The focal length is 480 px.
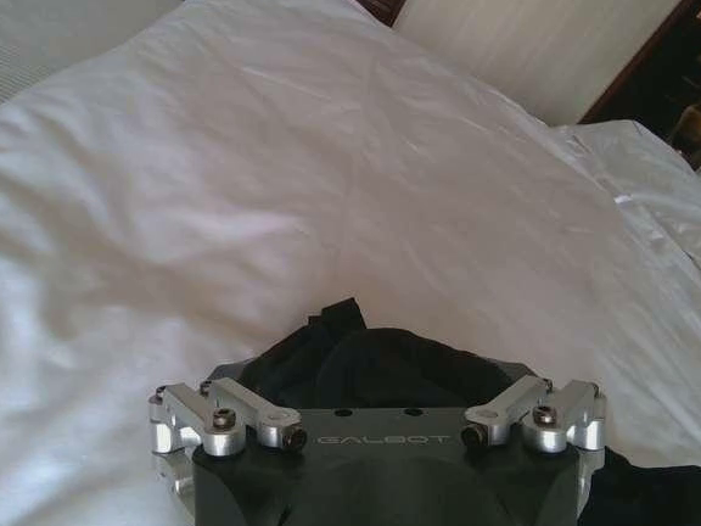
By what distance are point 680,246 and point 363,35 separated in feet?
2.616

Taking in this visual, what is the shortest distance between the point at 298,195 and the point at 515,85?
3.194 meters

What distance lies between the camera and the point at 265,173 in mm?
424

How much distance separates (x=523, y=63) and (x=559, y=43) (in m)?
0.233

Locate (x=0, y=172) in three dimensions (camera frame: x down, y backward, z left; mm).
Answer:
(-56, -288, 215)

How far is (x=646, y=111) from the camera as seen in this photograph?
2.955 meters

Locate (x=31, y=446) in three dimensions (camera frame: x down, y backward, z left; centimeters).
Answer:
(7.4, -19.1, 12.9)

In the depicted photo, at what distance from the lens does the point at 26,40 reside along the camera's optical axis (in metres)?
0.720

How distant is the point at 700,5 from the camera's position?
2742 mm

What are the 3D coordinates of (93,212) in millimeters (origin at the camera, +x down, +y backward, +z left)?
(-33, -303, 165)

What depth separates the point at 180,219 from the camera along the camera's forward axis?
338 mm

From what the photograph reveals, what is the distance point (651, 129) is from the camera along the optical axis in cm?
292.9

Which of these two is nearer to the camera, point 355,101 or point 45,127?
point 45,127

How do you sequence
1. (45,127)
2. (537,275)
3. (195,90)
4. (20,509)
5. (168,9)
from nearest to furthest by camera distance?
(20,509) → (45,127) → (195,90) → (537,275) → (168,9)

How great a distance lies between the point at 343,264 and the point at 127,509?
233 millimetres

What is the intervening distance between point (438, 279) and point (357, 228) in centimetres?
9.1

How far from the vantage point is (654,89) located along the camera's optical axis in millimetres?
2924

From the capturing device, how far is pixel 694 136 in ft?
6.720

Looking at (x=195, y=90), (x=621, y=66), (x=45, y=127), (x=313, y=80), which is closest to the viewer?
(x=45, y=127)

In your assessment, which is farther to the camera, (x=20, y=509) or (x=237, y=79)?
(x=237, y=79)

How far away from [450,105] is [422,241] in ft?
1.713

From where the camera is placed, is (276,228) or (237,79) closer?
(276,228)

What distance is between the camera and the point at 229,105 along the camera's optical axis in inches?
19.55
